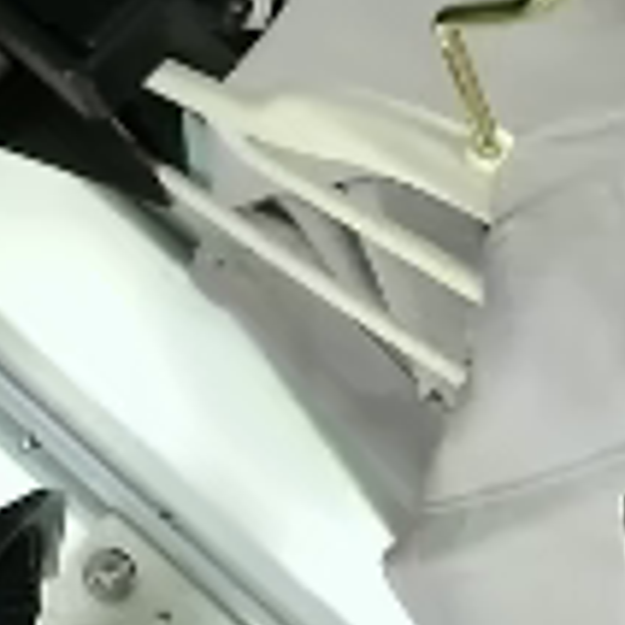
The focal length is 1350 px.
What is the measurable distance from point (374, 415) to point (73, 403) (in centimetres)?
12.2

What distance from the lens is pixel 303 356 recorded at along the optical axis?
470 mm

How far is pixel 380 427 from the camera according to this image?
18.24 inches

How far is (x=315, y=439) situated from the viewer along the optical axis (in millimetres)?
476

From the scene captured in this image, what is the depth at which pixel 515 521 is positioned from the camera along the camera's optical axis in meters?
0.274

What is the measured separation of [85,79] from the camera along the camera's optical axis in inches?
9.17

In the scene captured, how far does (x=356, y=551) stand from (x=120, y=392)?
0.107 metres

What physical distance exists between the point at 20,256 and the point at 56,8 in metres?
0.293

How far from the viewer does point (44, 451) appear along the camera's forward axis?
1.695 ft

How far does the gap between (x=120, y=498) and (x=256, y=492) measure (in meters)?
0.055

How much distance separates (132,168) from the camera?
0.938 feet

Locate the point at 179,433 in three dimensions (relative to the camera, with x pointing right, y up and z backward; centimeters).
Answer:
(-4.9, -4.5, -49.6)

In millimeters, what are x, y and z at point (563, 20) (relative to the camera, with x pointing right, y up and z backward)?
(78, 91, -428)

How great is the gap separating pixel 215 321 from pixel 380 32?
123 millimetres

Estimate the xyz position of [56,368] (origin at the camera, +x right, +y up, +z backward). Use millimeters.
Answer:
(-97, -21, -513)

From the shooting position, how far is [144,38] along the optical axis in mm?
238

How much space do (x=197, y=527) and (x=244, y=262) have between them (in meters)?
0.101

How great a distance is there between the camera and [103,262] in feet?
1.648
